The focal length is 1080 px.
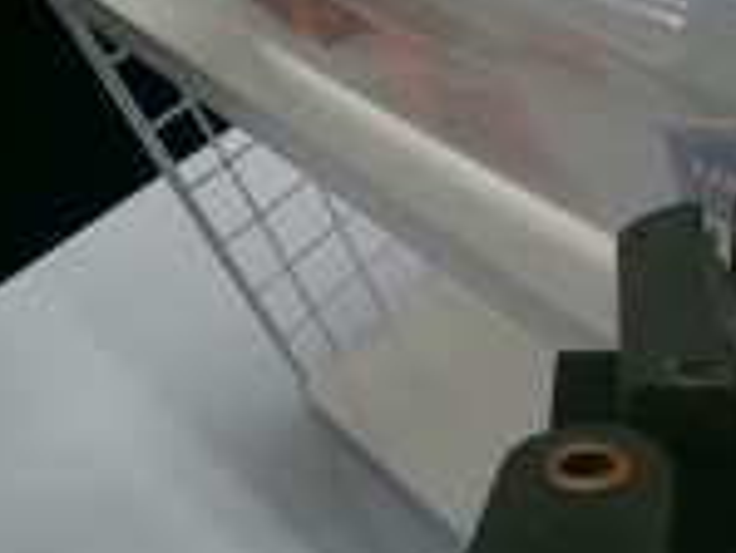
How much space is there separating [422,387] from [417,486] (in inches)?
1.66

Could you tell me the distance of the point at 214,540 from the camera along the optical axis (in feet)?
1.364

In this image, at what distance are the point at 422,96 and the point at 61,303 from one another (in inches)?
15.08

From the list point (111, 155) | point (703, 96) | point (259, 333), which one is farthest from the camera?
point (111, 155)

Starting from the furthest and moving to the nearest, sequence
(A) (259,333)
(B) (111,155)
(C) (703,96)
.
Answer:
(B) (111,155)
(A) (259,333)
(C) (703,96)

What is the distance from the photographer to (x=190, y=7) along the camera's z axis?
0.260 meters

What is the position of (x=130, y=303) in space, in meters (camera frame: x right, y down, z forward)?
(-0.101, 0.012, 0.522)

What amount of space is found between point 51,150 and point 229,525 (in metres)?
1.055

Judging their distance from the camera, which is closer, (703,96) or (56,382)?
(703,96)

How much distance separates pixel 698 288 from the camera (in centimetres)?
8.8

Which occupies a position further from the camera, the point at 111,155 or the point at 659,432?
the point at 111,155

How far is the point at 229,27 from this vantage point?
9.75 inches

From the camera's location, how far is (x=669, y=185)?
5.19 inches

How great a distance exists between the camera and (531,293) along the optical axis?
168 mm

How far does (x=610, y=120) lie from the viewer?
12.9 cm

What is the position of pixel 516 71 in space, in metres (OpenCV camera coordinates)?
(0.020, -0.028, 0.145)

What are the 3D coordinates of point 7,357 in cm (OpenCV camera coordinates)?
(-15.3, 3.5, 52.6)

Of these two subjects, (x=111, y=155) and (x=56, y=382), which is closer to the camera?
(x=56, y=382)

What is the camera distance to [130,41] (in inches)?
10.79

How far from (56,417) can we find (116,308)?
0.058 m

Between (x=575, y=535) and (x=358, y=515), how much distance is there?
34.2 cm

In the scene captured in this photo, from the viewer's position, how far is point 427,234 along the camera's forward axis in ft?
0.619

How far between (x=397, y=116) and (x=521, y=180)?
0.114 ft
